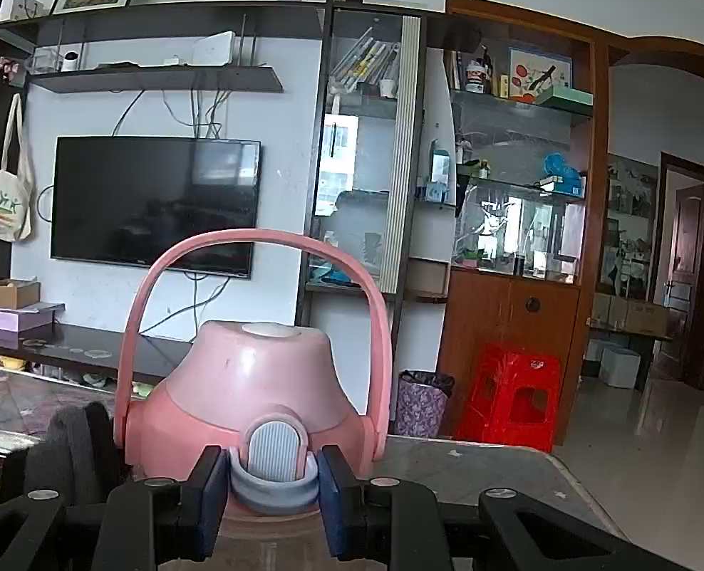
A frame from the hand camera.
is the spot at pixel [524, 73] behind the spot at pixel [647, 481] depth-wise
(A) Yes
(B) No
(A)
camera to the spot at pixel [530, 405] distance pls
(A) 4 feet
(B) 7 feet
(B)
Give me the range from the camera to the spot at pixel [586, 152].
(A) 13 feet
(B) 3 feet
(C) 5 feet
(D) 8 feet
(D)
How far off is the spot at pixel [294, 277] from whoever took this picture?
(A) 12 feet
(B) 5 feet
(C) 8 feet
(C)
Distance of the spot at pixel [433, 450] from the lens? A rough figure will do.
2 feet
